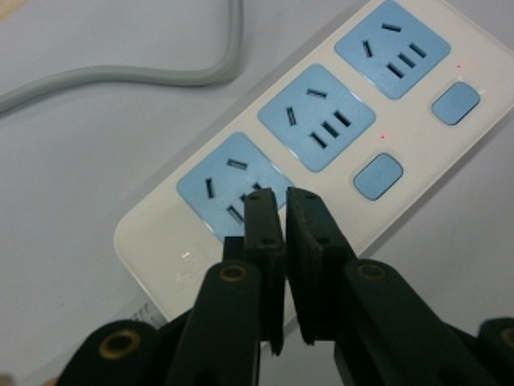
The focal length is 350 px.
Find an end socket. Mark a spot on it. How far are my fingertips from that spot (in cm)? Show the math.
Where the fingertips would meet: pixel (281, 216), depth ≈ 11.4 cm
End socket: pixel (233, 188), depth ≈ 13.2 cm
Forward = object depth - fingertip depth = 13.2 - 11.4 = 1.8 cm
Right of the fingertips ≈ -1.7 cm
Down from the fingertips ≈ -0.9 cm
Total distance = sqrt(forward^2 + right^2 + down^2) = sqrt(1.8^2 + (-1.7)^2 + (-0.9)^2) = 2.6 cm
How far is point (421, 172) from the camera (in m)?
0.13
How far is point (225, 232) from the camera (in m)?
0.13
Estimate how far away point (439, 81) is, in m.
0.14
